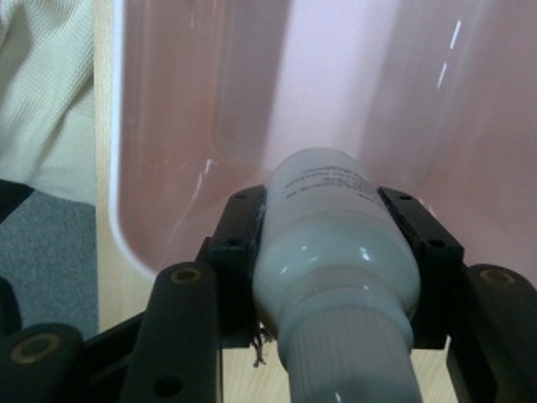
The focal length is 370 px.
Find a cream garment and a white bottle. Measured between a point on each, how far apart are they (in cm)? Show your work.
Cream garment: at (10, 46), depth ≈ 24.1 cm
White bottle: at (336, 274), depth ≈ 6.6 cm
Gap in the image plane ≈ 22.4 cm
Depth gap = 24.1 - 6.6 = 17.5 cm
Straight-line distance = sqrt(gap in the image plane^2 + depth gap^2) = sqrt(22.4^2 + 17.5^2) = 28.4 cm
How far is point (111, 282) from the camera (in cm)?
27.5
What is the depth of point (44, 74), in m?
0.249
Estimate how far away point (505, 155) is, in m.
0.231
